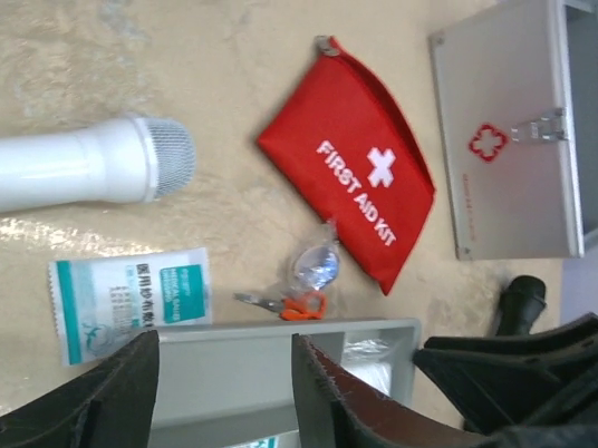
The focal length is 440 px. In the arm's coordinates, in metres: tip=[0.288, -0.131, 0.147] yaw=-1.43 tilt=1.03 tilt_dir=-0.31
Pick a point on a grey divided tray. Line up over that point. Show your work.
Grey divided tray: at (224, 395)
Where the gripper would land: (100, 320)
Offset right in the image ≈ 0.078 m
Offset up in the image ≈ -0.050 m
Image right, in the arm's axes = (cos(yaw), sin(yaw)) = (cos(-1.43), sin(-1.43)) = (0.140, -0.990)
Image up, in the arm's axes = (-sin(yaw), cos(yaw)) = (0.990, 0.140)
Move = offset right × image right + offset up × image up = 0.078 × (0.140, -0.990) + (-0.050) × (0.990, 0.140) = (-0.039, -0.084) m
New position = tip + move = (0.288, -0.131) + (-0.039, -0.084) = (0.249, -0.215) m
Distance to move = √((-0.039)² + (-0.084)²) = 0.093 m
Lined up to begin with (within 0.02 m)? 0.093 ≥ 0.02, so no
